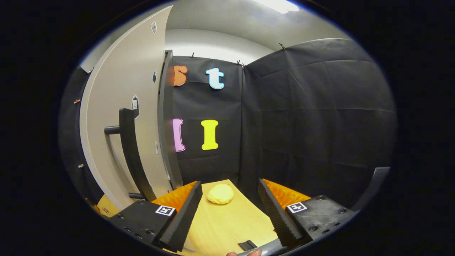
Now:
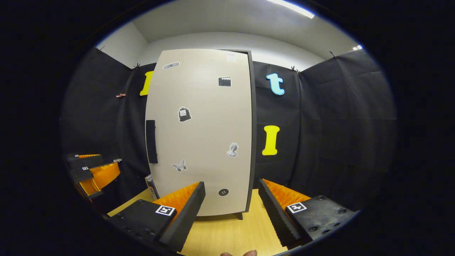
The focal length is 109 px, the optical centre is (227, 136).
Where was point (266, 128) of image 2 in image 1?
[203, 122]
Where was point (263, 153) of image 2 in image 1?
[203, 147]
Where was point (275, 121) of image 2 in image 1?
[213, 115]
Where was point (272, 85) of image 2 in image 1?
[210, 80]
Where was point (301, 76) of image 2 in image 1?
[245, 69]
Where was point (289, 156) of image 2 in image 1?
[233, 150]
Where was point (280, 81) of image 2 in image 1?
[220, 75]
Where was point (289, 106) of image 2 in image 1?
[229, 100]
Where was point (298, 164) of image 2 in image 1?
[244, 157]
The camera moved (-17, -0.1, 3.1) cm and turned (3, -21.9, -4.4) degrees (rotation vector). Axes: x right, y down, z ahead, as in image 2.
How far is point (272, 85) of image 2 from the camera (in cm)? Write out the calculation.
Same point in image 1: (210, 80)
Lens distortion: too large to triangulate
Depth ≈ 72.0 cm
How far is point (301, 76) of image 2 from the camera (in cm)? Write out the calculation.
Same point in image 1: (245, 69)
Lens distortion: too large to triangulate
Depth ≈ 63.1 cm
